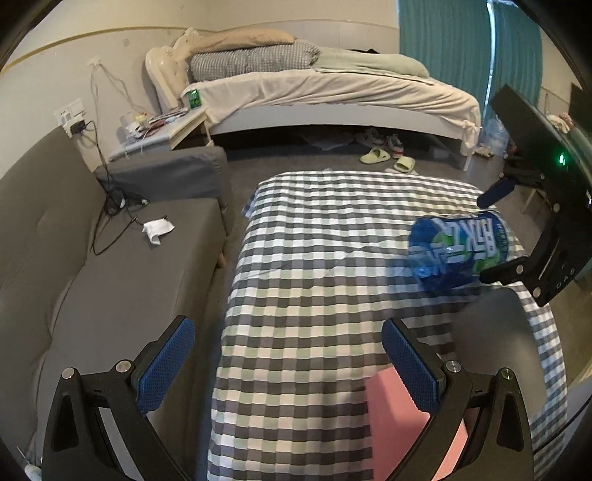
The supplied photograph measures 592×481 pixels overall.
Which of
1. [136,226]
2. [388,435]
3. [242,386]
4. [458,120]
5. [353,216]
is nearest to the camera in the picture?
[388,435]

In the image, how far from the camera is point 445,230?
0.15m

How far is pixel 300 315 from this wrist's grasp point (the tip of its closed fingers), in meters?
0.06

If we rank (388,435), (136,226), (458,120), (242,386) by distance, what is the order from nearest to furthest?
(388,435) < (242,386) < (136,226) < (458,120)

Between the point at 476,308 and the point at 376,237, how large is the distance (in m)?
0.14

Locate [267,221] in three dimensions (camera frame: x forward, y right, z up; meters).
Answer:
(0.258, -0.023, 0.036)

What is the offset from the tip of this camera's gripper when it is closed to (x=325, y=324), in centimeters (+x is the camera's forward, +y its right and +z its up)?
(4.4, 3.0, -2.3)

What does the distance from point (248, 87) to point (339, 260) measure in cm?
129.4

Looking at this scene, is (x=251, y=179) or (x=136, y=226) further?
(x=251, y=179)

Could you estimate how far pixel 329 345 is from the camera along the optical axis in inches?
6.44

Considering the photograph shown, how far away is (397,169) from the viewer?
1212 millimetres

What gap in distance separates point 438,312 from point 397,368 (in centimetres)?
11.9

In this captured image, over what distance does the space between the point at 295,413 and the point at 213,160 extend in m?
0.66

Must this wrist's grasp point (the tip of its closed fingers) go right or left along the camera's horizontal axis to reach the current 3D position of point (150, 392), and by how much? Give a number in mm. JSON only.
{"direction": "left", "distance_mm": 49}

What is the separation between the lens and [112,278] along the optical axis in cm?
48.3

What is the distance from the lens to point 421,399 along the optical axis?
61 millimetres

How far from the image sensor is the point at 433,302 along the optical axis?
175mm

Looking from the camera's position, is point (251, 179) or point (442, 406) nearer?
point (442, 406)

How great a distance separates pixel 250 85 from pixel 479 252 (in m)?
1.36

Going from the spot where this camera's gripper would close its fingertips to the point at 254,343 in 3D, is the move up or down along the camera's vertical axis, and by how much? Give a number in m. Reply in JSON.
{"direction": "down", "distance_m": 0.037}

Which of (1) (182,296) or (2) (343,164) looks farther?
(2) (343,164)

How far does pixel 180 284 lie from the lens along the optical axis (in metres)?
0.47

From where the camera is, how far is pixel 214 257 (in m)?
0.67

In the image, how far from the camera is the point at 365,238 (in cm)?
23.3

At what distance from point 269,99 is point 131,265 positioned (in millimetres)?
1134

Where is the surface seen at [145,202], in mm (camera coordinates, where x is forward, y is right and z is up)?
(672, -499, 178)

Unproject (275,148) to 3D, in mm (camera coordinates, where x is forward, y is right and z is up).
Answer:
(1511, -85, 745)
